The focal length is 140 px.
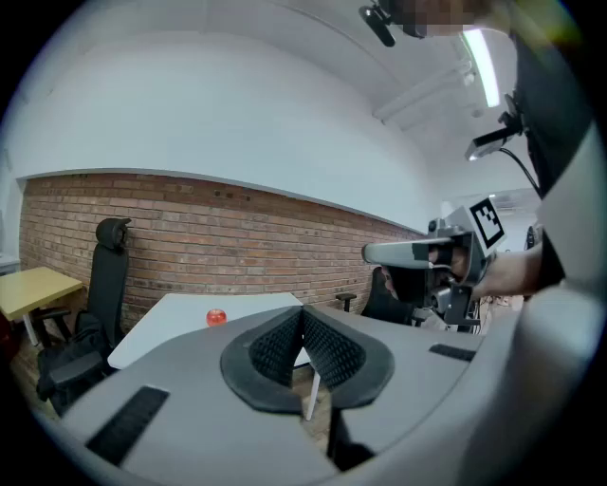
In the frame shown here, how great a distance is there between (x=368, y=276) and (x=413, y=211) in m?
1.258

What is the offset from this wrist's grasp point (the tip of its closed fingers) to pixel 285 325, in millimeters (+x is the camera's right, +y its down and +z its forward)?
(-20, 2, -24)

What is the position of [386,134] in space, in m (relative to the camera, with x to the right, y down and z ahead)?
(1.131, -1.446, 1.513)

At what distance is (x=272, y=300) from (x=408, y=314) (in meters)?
1.157

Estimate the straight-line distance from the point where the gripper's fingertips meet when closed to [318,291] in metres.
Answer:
1.118

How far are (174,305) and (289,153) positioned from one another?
1.129 metres

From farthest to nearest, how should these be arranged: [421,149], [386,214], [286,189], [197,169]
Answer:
1. [421,149]
2. [386,214]
3. [286,189]
4. [197,169]

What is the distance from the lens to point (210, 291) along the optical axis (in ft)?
2.559

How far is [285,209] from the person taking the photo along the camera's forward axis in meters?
1.021

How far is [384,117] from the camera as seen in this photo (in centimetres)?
141.8

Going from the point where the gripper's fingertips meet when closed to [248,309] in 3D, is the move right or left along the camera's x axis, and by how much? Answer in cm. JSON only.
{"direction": "left", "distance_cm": 29.8}

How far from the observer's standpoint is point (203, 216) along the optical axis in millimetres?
768

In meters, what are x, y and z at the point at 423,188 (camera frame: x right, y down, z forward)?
(2.202, -0.960, 2.078)

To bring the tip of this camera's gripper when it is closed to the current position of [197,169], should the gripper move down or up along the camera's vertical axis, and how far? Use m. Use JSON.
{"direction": "up", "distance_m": 0.436}

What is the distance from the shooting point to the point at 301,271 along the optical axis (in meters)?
1.079

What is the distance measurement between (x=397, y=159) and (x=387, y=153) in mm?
277

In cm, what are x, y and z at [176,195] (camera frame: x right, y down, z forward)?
(-76.9, -27.9, 68.4)

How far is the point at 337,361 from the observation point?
6.8 cm

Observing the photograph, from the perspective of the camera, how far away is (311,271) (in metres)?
1.125

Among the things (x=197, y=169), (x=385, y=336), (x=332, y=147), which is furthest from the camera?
(x=332, y=147)

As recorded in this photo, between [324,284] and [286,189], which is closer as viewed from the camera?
[286,189]

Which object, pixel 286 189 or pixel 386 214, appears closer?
pixel 286 189

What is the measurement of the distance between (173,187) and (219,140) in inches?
15.82

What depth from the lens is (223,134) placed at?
663mm

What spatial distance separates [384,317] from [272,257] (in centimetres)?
116.4

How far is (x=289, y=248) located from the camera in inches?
40.85
